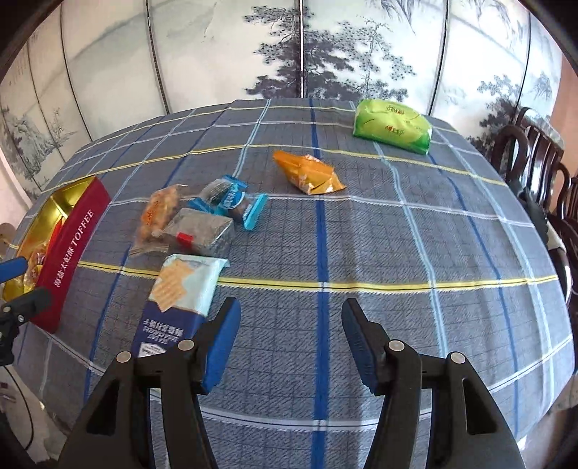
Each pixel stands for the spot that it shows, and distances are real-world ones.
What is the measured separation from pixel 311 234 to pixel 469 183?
301mm

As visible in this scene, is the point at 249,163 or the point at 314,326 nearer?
the point at 314,326

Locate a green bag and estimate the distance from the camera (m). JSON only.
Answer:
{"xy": [393, 126], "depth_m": 0.294}

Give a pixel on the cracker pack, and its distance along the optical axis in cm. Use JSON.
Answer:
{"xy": [180, 299], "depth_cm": 15.5}

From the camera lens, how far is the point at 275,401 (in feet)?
0.409

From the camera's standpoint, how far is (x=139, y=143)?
388 mm

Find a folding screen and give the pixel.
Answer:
[289, 47]

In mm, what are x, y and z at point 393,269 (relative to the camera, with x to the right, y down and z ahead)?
(92, 22, 183)

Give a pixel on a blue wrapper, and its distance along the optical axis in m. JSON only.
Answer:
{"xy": [231, 198], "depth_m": 0.207}

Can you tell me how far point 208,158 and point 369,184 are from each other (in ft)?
0.768

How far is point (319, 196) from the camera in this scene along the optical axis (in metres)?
0.243

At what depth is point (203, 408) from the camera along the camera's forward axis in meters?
0.119

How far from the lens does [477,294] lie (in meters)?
0.162

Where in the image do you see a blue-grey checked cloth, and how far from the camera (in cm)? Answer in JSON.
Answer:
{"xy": [361, 231], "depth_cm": 21.1}

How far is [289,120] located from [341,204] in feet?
0.826

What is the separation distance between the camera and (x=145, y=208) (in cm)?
22.1

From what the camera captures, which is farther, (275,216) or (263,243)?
(275,216)

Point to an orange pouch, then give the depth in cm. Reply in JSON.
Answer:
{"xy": [307, 173], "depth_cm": 22.5}

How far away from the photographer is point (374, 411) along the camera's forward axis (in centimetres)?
11.5

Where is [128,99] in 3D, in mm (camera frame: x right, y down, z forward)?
(-629, -567, 547)

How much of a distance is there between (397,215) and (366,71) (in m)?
0.601

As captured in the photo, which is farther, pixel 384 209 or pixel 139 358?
pixel 384 209

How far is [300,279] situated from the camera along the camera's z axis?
0.598 feet
